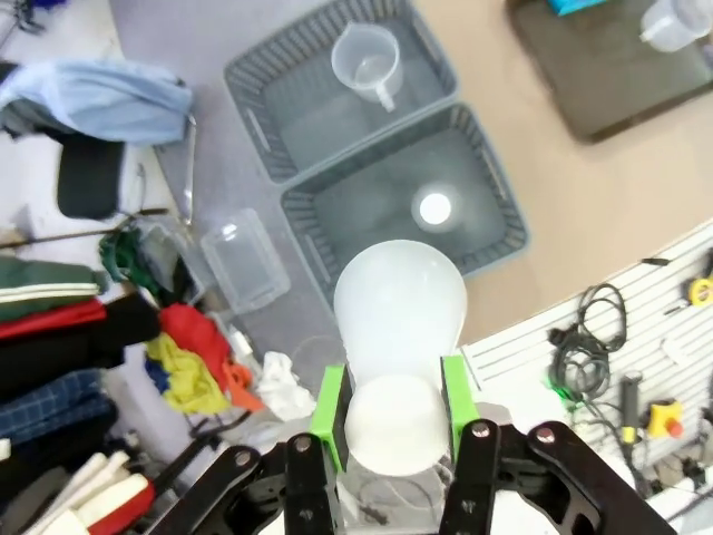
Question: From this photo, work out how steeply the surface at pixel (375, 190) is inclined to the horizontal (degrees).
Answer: 1

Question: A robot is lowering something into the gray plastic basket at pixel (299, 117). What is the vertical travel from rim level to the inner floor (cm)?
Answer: 11.0

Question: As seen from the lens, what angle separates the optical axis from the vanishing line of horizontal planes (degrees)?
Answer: 74

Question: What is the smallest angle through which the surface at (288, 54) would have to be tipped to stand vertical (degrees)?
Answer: 3

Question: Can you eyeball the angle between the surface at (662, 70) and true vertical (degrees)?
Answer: 89

